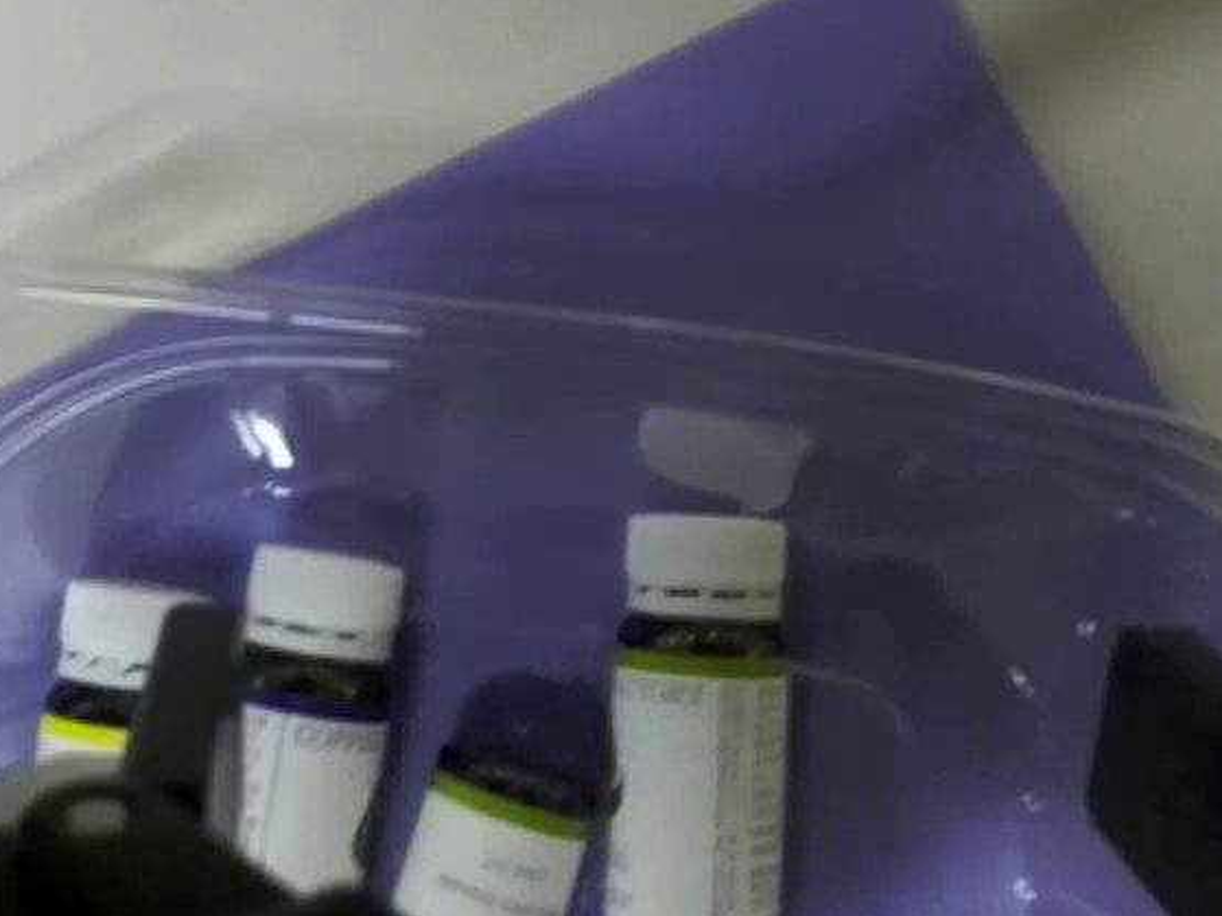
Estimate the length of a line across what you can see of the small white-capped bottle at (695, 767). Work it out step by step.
Actual size ≈ 2.4 cm
Endpoints: (614, 765), (787, 771)
Size in pixels = √((787 − 614)² + (771 − 765)²) = 173 px
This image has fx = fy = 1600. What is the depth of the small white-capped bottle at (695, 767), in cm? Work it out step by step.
Depth = focal length × actual size / size in pixels = 1600 × 2.4 / 173 = 22.2 cm
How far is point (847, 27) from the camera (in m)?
0.239
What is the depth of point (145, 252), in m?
0.245
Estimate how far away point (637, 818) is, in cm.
22.1
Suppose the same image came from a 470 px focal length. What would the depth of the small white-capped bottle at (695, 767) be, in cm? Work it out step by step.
Depth = focal length × actual size / size in pixels = 470 × 2.4 / 173 = 6.5 cm
